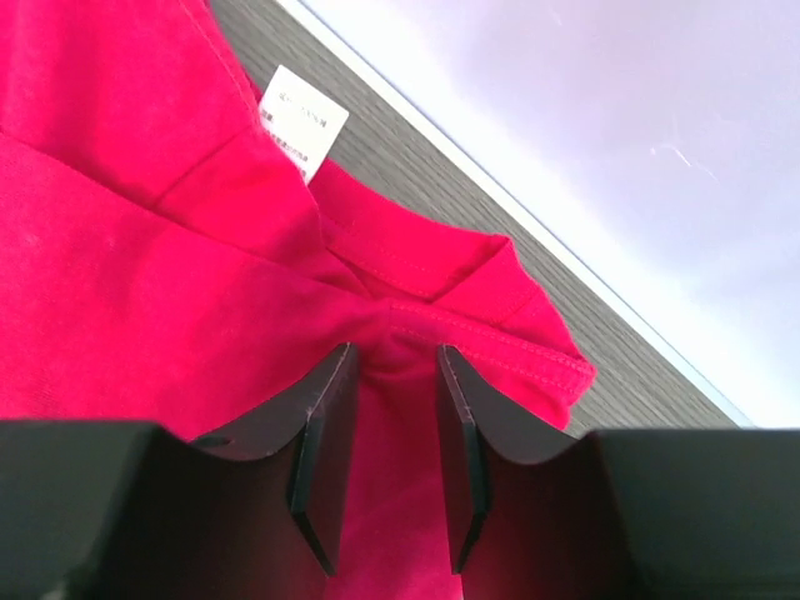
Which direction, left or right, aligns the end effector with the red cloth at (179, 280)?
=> Left.
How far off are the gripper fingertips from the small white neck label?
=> 82 millimetres.
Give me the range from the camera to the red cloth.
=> 140 millimetres.
